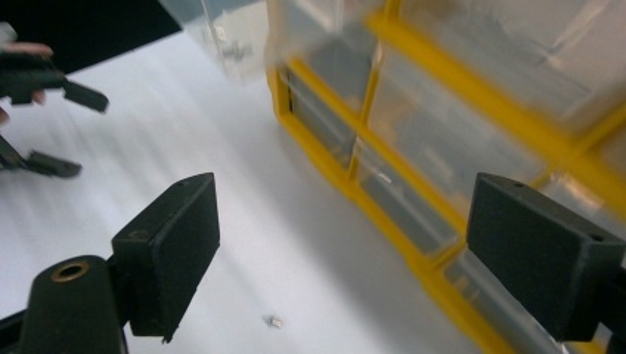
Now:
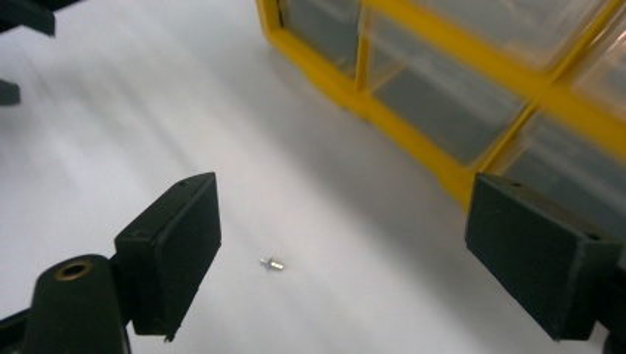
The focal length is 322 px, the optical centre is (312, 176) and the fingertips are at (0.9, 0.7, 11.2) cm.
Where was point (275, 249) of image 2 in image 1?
[275, 308]
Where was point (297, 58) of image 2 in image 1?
[301, 140]
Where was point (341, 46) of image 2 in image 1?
[337, 137]
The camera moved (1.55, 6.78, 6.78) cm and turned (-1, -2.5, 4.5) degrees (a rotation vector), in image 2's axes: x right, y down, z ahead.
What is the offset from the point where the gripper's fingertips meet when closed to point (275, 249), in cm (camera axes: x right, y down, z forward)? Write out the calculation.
In image 1: (275, 308)
Lens distortion: small
With the camera's turn undone = (275, 308) rotated by (1, 2.5, -4.5) degrees = (299, 303)
Disparity in y = 303 - 249 = 54 px
Pixels from centre = 303 - 176 = 127 px
Depth = (focal length * move down - pixels from centre * move ahead) / disparity = (322 * 6.78 - 127 * 6.78) / 54 = (2183.16 - 861.06) / 54 = 1322.1 / 54 = 24.5 cm
Right of the camera = (x - centre x) * depth / focal length = (275 - 312) * 24.5 / 322 = -2.8 cm
Down from the camera = (y - centre y) * depth / focal length = (249 - 176) * 24.5 / 322 = 5.6 cm
Offset = (right, down, depth) - fingertips = (-2.8, 5.6, 24.5) - (0.9, 0.7, 11.2) = (-3.7, 4.9, 13.3) cm
Between the fingers? no
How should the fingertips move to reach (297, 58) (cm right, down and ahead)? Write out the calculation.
In image 1: (301, 140)
Lens distortion: small
With the camera's turn undone = (301, 140) rotated by (1, 2.5, -4.5) degrees = (312, 135)
Disparity in y = 135 - 58 = 77 px
Pixels from centre = 135 - 176 = -41 px
Depth = (focal length * move down - pixels from centre * move ahead) / disparity = (322 * 6.78 - (-41) * 6.78) / 77 = (2183.16 - (-277.98)) / 77 = 2461.14 / 77 = 32.0 cm
Right of the camera = (x - centre x) * depth / focal length = (297 - 312) * 32.0 / 322 = -1.5 cm
Down from the camera = (y - centre y) * depth / focal length = (58 - 176) * 32.0 / 322 = -11.7 cm
Offset = (right, down, depth) - fingertips = (-1.5, -11.7, 32.0) - (0.9, 0.7, 11.2) = (-2.4, -12.4, 20.8) cm
Between the fingers? no
